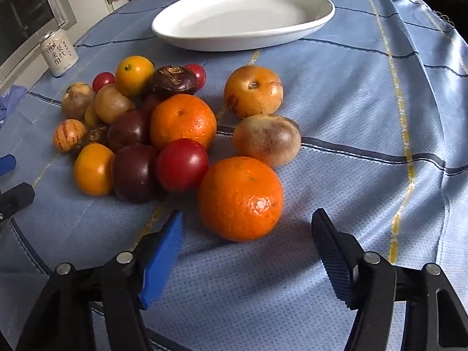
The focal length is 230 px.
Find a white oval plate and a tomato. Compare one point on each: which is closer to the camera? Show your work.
White oval plate: pixel (255, 16), depth ≈ 30.6 cm
Tomato: pixel (183, 163), depth ≈ 11.8 cm
Compare the depths: 11.8 < 30.6
Answer: tomato
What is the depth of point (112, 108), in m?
0.169
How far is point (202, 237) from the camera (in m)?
0.126
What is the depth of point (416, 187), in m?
0.125
